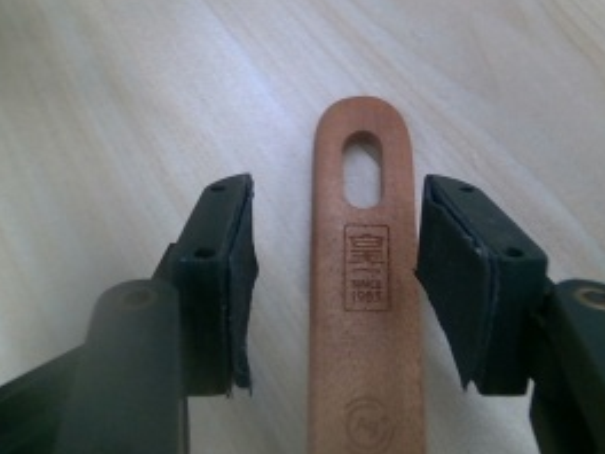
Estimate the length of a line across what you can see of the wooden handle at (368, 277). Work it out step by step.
True size ≈ 2.3 cm
Edge pixels: (312, 277), (413, 277)
Apparent size = 413 − 312 = 101 px
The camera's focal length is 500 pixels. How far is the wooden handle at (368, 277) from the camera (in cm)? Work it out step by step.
Distance from the camera = focal length × true size / apparent size = 500 × 2.3 / 101 = 11.4 cm
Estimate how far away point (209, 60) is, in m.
0.14
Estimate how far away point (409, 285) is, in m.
0.11
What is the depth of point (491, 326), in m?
0.07
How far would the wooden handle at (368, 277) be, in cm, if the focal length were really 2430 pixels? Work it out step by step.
Distance from the camera = focal length × true size / apparent size = 2430 × 2.3 / 101 = 55.3 cm
